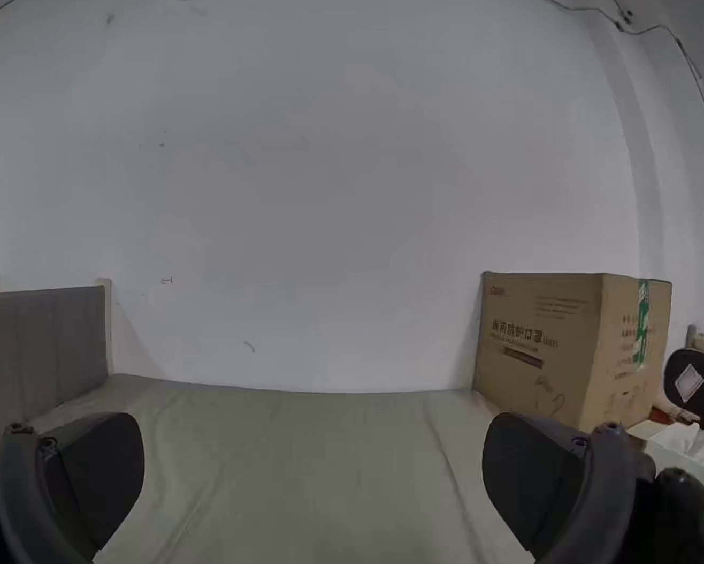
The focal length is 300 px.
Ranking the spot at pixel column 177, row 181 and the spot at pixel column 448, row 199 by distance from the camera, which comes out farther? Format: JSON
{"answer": "spot at pixel column 448, row 199"}
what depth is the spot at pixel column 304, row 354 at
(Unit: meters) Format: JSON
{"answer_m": 1.098}
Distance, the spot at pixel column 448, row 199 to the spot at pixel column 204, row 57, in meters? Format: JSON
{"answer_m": 1.224}
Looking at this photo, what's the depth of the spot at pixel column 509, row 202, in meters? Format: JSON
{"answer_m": 1.249}
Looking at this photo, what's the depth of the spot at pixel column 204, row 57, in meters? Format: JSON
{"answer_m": 0.972}
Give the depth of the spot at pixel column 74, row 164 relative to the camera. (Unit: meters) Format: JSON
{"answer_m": 0.873}
